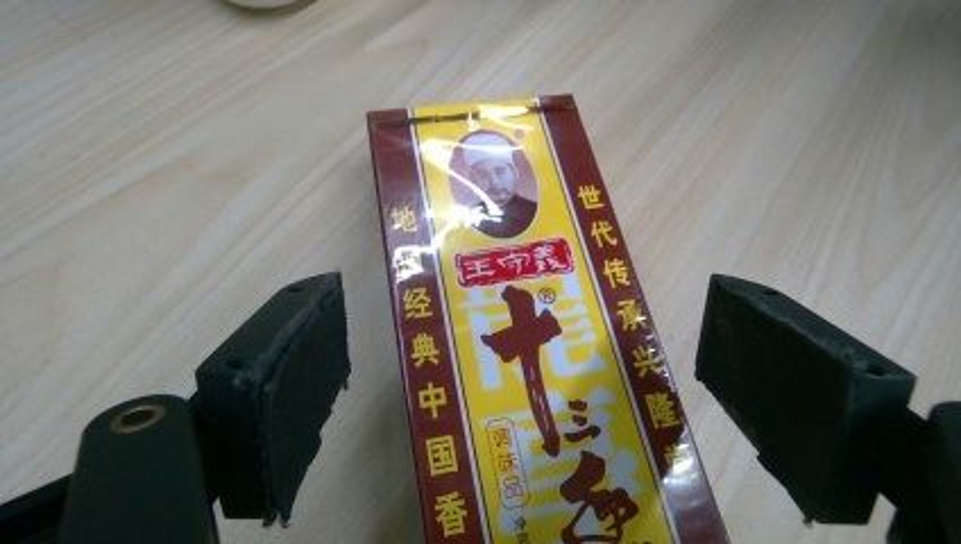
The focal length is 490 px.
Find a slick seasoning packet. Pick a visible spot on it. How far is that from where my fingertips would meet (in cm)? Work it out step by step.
Where the fingertips would meet: pixel (522, 305), depth ≈ 11.4 cm
Slick seasoning packet: pixel (556, 454), depth ≈ 10.0 cm
Ahead = object depth - fingertip depth = 10.0 - 11.4 = -1.4 cm
Right of the fingertips ≈ 0.6 cm
Down from the fingertips ≈ 3.0 cm
Total distance = √(ahead² + right² + down²) = √((-1.4)² + 0.6² + 3.0²) = 3.4 cm
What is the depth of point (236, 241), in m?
0.140
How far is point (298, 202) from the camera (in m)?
0.146
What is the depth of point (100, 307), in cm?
12.8
